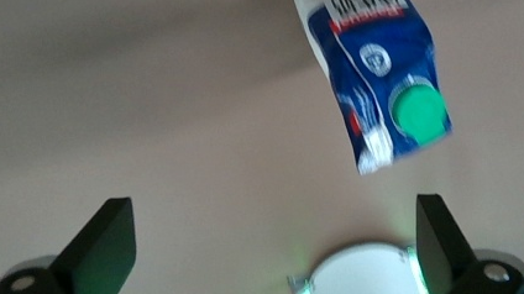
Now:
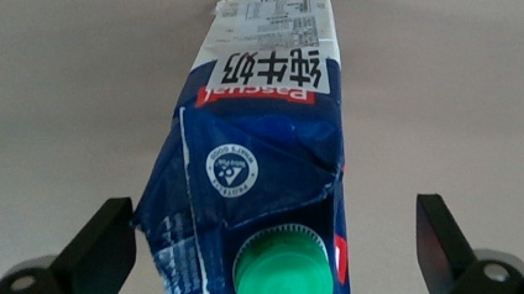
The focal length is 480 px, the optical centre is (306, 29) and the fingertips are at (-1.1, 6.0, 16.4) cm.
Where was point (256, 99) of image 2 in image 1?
[370, 20]
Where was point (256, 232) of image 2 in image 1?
[400, 87]
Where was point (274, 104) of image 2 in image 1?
[383, 20]
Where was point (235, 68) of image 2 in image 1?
[341, 4]
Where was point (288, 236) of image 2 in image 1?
[416, 85]
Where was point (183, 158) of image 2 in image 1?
[349, 61]
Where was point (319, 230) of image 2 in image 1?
[429, 78]
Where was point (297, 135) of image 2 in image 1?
[403, 32]
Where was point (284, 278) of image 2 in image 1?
[420, 106]
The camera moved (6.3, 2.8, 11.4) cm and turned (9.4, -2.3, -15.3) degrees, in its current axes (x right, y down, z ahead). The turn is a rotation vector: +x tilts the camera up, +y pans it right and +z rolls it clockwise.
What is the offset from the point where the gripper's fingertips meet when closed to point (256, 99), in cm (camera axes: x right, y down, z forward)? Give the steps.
Match in image 1: (370, 20)
Lens distortion: small
Corrected for the turn = (370, 20) rotated by (-9.4, 2.3, 15.3) degrees = (380, 119)
Shift in x = 380 − 256 = 124 px
Pixels from centre = 380 − 306 = 74 px
Depth = (focal length × move right − pixels from centre × move ahead) / shift = (480 × 6.3 − 74 × 11.4) / 124 = (3024 − 843.6) / 124 = 2180.4 / 124 = 17.6 cm
Right of the camera = (x − centre x) × depth / focal length = (256 − 306) × 17.6 / 480 = -1.8 cm
Down from the camera = (y − centre y) × depth / focal length = (99 − 29) × 17.6 / 480 = 2.6 cm
Offset = (right, down, depth) − fingertips = (-1.8, 2.6, 17.6) − (-1.1, 6.0, 16.4) = (-0.7, -3.4, 1.2) cm
Is that point where the fingertips would close? no
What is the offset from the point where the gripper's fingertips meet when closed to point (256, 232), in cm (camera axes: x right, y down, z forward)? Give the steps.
Match in image 1: (400, 87)
Lens distortion: small
Corrected for the turn = (400, 87) rotated by (-9.4, 2.3, 15.3) degrees = (394, 196)
Shift in x = 394 − 256 = 138 px
Pixels from centre = 394 − 306 = 88 px
Depth = (focal length × move right − pixels from centre × move ahead) / shift = (480 × 6.3 − 88 × 11.4) / 138 = (3024 − 1003.2) / 138 = 2020.8 / 138 = 14.6 cm
Right of the camera = (x − centre x) × depth / focal length = (256 − 306) × 14.6 / 480 = -1.5 cm
Down from the camera = (y − centre y) × depth / focal length = (232 − 29) × 14.6 / 480 = 6.2 cm
Offset = (right, down, depth) − fingertips = (-1.5, 6.2, 14.6) − (-1.1, 6.0, 16.4) = (-0.4, 0.2, -1.8) cm
Is that point where the fingertips would close? yes
